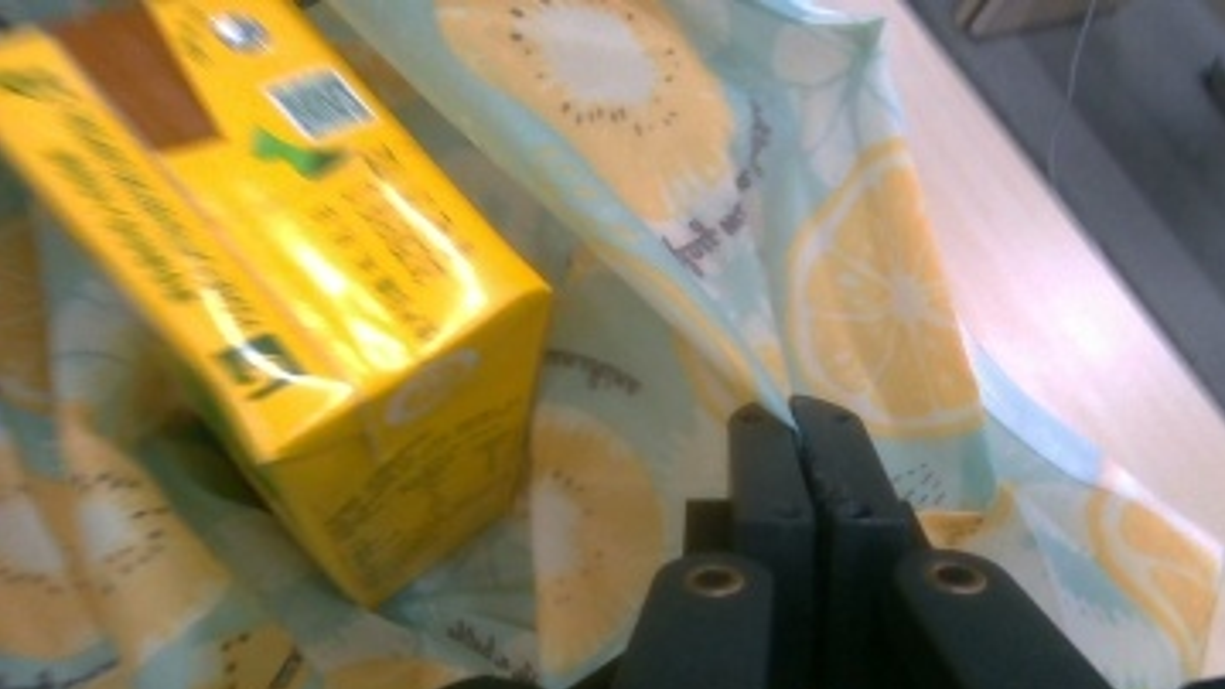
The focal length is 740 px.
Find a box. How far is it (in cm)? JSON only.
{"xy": [288, 257], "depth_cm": 9.1}
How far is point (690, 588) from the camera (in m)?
0.068
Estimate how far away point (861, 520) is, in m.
0.079
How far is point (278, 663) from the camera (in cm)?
14.2
